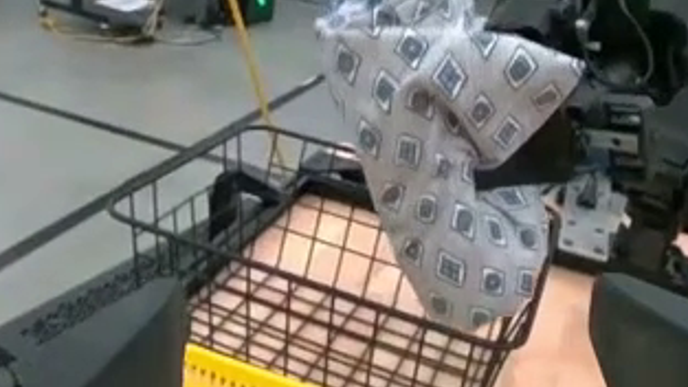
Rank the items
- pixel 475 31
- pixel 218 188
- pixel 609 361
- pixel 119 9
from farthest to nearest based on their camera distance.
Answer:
pixel 119 9 → pixel 218 188 → pixel 475 31 → pixel 609 361

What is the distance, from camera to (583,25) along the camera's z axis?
475mm

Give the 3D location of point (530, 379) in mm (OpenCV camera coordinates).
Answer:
(144, 143, 557)

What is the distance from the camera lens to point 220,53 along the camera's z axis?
162.47 inches

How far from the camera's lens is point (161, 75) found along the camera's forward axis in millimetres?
3613

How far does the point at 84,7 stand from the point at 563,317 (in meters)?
4.05

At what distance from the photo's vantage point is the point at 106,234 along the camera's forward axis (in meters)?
2.20

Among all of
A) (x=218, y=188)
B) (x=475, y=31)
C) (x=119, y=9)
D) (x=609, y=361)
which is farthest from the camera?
(x=119, y=9)

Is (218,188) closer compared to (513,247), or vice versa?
(513,247)

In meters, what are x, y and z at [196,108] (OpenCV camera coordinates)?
(-0.683, -0.394, 3.272)

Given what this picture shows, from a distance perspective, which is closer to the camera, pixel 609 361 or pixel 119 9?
pixel 609 361

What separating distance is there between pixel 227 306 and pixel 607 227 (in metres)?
0.43

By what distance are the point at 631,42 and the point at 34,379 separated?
1.702 feet

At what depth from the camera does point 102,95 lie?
3.24 metres

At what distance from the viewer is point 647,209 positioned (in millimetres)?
716

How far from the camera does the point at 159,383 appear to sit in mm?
91

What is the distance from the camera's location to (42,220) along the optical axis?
7.241ft

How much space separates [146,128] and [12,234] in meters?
0.98

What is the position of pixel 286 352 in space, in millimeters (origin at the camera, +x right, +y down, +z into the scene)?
(-44, 119, 539)

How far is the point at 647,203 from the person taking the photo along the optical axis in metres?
0.71

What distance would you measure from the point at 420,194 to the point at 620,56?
0.679ft

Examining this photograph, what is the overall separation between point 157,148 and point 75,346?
2850 mm
